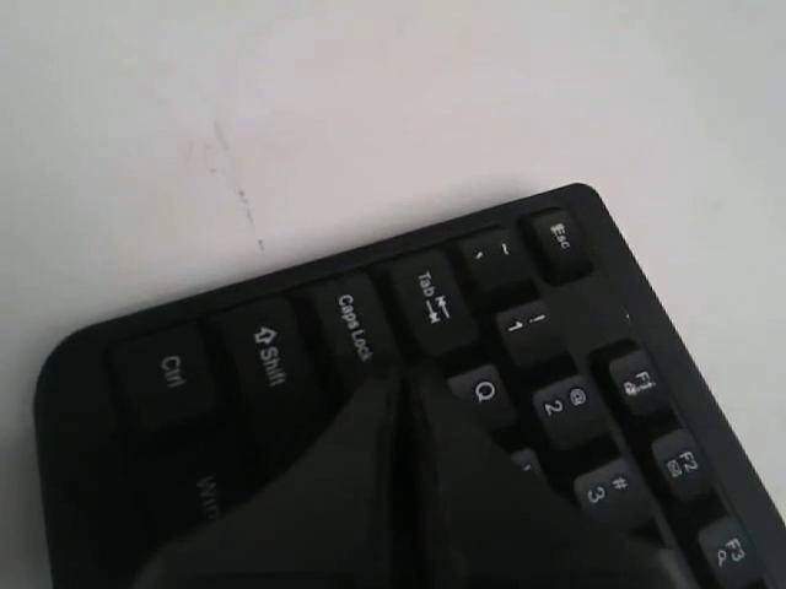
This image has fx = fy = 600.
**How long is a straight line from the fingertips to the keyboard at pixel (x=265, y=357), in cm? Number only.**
3.2

